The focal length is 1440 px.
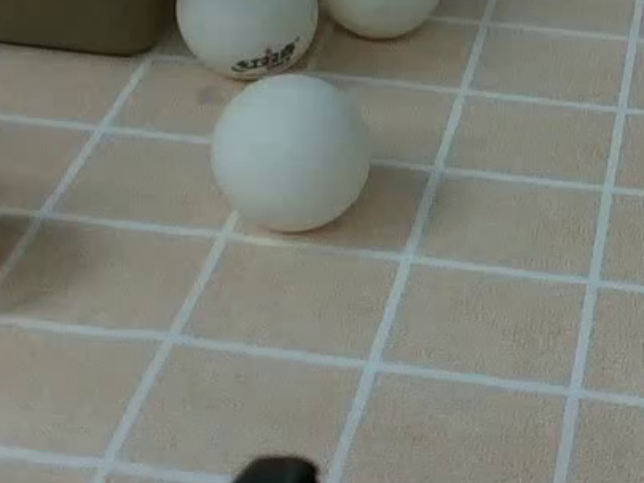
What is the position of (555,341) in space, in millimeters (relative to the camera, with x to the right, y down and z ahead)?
(56, 24, 345)

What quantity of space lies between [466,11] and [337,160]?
127mm

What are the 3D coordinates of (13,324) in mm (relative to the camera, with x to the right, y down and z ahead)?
(-72, 19, 360)

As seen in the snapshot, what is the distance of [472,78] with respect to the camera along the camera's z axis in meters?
0.437

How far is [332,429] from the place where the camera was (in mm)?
326

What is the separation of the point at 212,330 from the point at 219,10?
0.108 metres

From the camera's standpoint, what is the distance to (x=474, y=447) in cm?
32.0

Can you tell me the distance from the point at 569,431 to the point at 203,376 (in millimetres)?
85

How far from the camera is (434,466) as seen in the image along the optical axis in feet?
1.039

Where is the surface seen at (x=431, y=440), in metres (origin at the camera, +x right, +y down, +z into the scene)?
(0.024, 0.044, 0.322)

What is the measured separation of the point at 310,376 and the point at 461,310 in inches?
1.66

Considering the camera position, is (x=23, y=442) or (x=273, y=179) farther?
(x=273, y=179)

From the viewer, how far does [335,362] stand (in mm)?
343

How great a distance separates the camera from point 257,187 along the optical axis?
0.366m

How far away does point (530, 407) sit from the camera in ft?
1.076

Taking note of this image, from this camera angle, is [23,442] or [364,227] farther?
[364,227]

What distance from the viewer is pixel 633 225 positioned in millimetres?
378

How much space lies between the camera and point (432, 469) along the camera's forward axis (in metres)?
0.316

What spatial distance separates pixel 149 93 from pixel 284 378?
12.9cm

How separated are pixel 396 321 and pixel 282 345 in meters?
0.028
